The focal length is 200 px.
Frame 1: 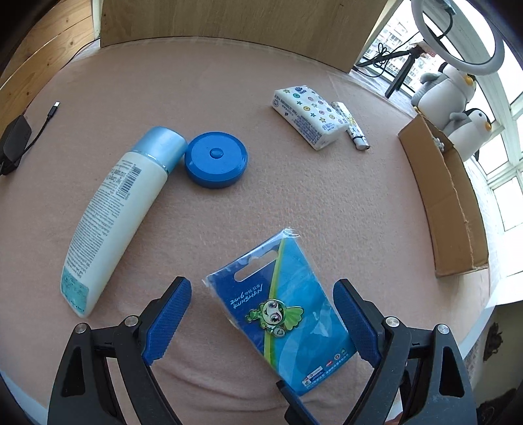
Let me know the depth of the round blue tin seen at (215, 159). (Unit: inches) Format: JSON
{"result_in": 5.6}
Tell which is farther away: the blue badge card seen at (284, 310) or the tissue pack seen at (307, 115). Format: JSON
{"result": "tissue pack"}
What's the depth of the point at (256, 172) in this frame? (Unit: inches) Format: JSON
{"result_in": 6.5}
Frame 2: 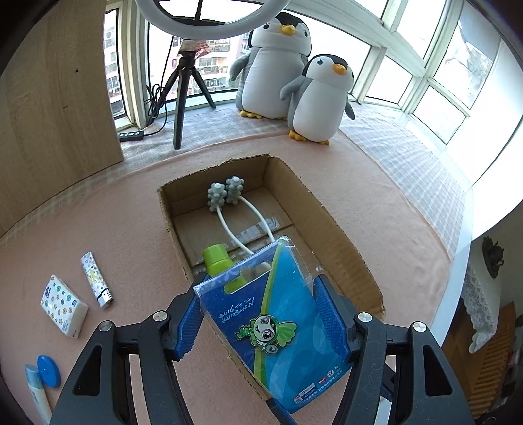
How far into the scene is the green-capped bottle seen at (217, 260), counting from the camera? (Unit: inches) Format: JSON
{"result_in": 8.4}
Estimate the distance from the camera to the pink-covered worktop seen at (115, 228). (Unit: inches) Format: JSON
{"result_in": 9.3}
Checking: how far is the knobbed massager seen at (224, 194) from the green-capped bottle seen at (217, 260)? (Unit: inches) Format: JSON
{"result_in": 3.3}
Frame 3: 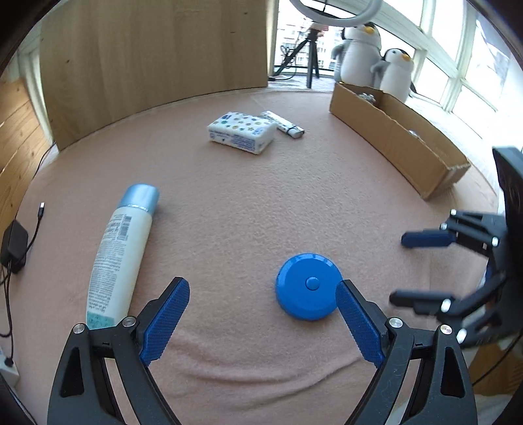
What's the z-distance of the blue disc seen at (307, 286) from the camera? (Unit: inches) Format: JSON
{"result_in": 5.1}
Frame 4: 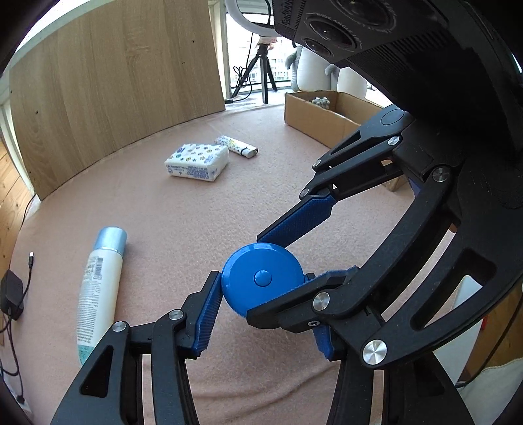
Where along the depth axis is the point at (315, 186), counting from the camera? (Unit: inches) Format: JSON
{"result_in": 4.5}
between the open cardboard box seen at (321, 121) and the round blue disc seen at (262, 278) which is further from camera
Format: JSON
{"result": "open cardboard box"}
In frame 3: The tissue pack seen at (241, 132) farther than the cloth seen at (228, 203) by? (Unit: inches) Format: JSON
{"result_in": 1.2}
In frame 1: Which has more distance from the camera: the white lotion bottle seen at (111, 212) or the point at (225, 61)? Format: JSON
{"result": "point at (225, 61)"}
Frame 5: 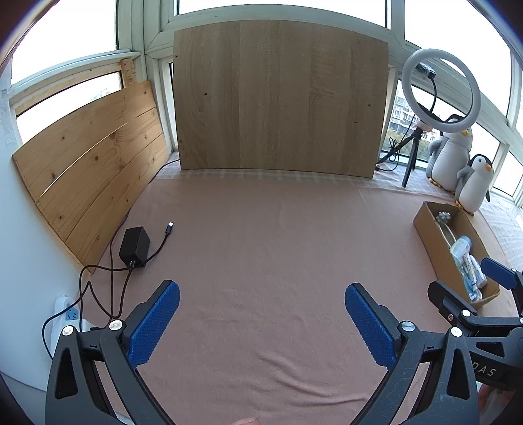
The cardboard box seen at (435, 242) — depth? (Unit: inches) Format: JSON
{"result_in": 11.7}
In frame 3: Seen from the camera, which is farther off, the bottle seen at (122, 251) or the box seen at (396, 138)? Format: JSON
{"result": "box"}
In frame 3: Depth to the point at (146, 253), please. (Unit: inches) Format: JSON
{"result_in": 6.0}
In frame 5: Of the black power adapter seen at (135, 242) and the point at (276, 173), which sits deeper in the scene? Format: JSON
{"result": "point at (276, 173)"}
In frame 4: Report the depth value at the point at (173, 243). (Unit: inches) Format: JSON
{"result_in": 7.3}
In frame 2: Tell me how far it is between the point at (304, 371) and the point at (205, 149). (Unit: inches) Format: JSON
{"result_in": 14.5}
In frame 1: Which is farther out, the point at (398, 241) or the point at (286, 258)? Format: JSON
{"result": "point at (398, 241)"}
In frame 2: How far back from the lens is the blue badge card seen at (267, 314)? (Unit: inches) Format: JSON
{"result_in": 3.8}
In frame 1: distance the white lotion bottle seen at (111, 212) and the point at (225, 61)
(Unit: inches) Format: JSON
{"result_in": 10.3}
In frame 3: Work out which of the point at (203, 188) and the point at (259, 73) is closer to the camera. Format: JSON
{"result": "point at (203, 188)"}
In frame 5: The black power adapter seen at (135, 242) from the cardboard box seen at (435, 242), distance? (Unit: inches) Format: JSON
{"result_in": 22.4}
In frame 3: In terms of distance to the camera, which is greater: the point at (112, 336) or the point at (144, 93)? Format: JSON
{"result": "point at (144, 93)"}
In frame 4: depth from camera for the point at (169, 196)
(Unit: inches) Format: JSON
{"result_in": 9.1}
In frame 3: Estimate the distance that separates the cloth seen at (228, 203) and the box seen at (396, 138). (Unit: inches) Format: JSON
{"result_in": 9.7}
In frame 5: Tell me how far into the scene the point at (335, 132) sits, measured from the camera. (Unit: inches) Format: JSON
{"result_in": 17.8}
